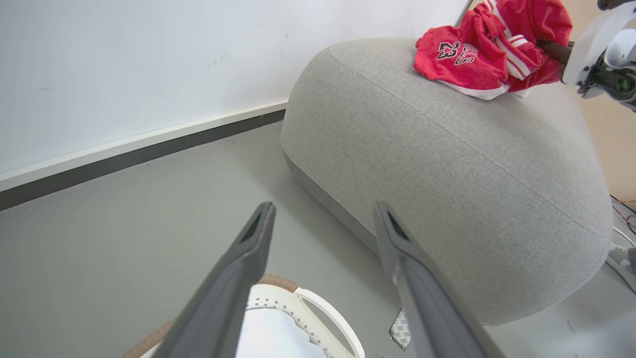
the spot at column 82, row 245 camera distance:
0.394 m
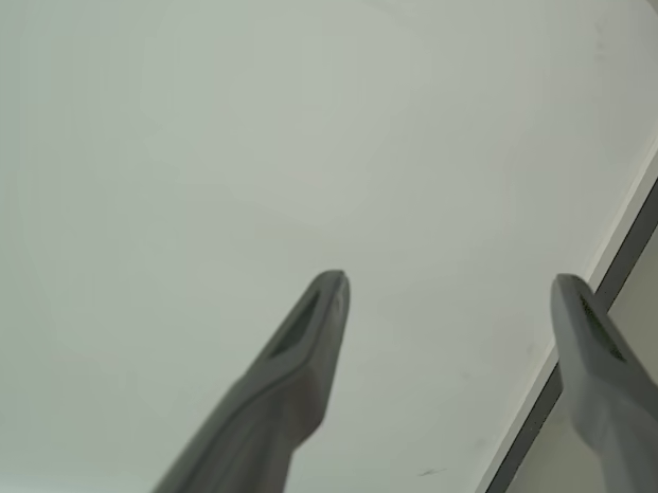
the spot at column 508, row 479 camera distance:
0.995 m
